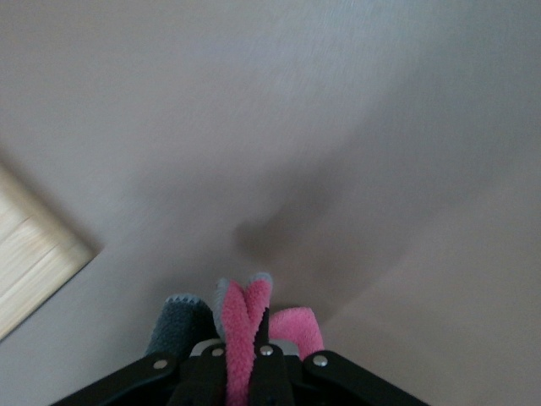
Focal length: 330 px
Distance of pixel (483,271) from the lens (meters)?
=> I'd estimate 0.208 m.
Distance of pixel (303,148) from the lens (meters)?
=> I'd estimate 0.193 m.
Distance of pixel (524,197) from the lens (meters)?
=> I'd estimate 0.197 m.
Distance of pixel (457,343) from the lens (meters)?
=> I'd estimate 0.220 m.
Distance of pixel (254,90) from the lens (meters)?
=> I'd estimate 0.186 m.
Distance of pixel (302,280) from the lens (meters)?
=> I'd estimate 0.210 m.
